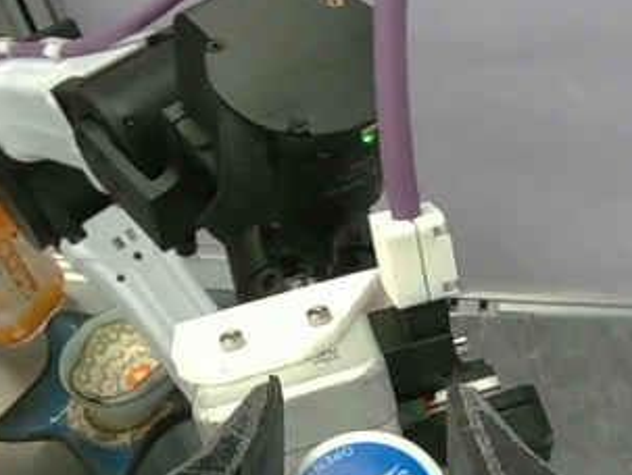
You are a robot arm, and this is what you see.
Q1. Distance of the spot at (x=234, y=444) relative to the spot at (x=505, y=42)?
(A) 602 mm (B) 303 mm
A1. A

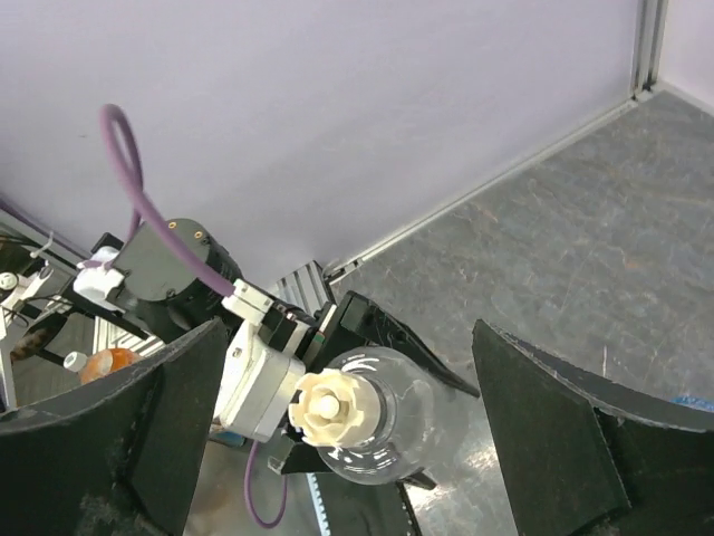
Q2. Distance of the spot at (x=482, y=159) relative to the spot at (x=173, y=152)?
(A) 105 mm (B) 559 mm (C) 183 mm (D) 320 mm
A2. B

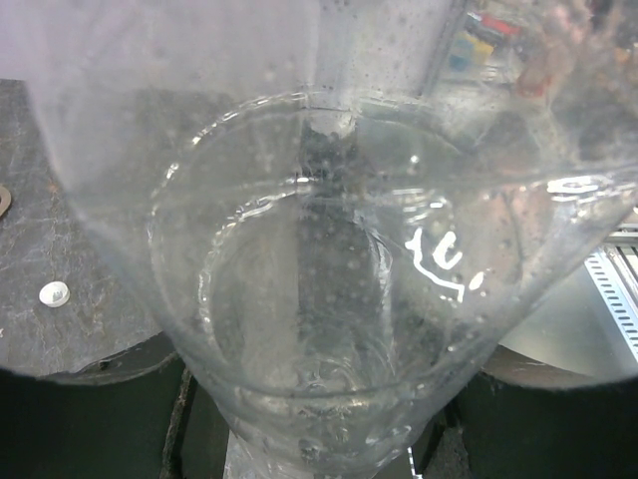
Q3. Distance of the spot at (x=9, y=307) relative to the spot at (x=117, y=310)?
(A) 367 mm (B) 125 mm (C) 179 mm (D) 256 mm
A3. B

